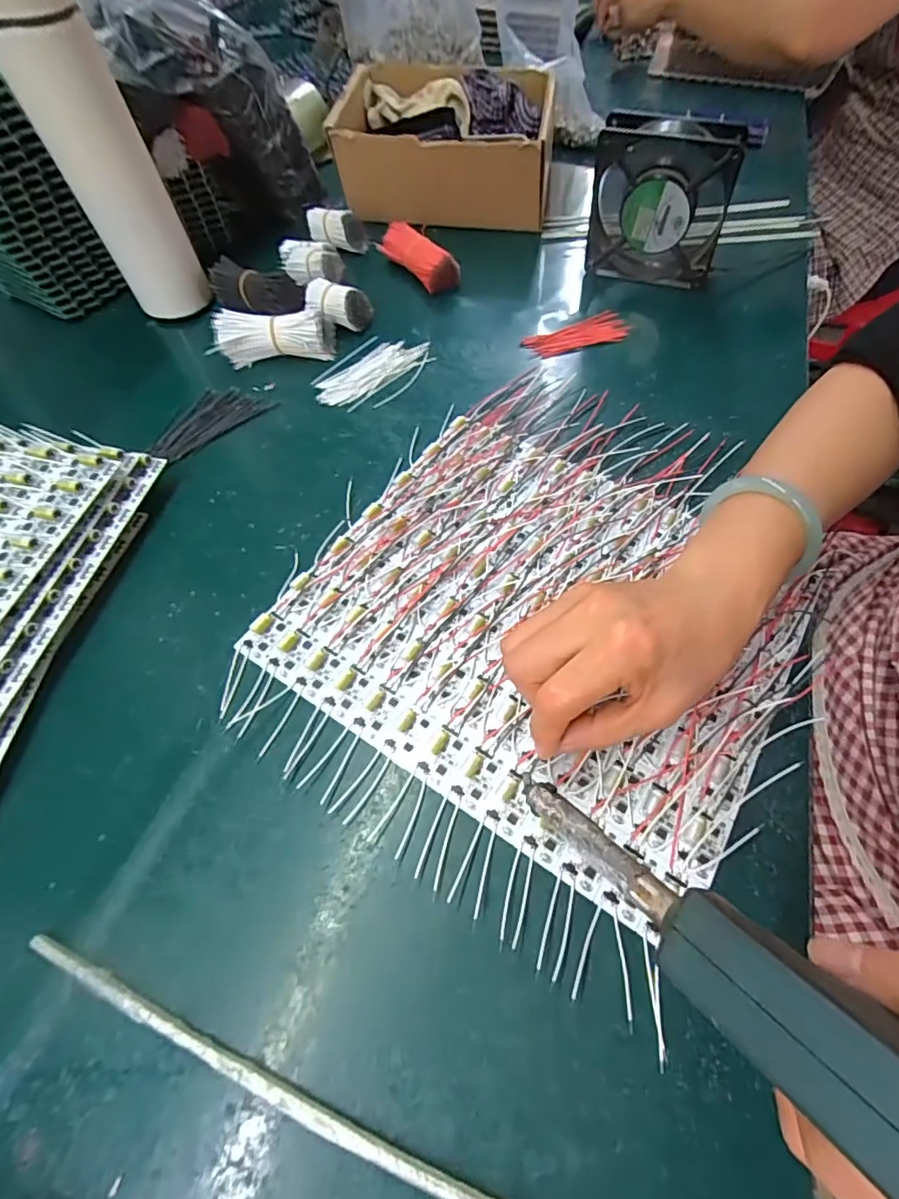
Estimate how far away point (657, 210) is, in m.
0.461
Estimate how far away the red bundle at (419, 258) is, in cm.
51.4
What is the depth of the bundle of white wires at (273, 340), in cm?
45.0
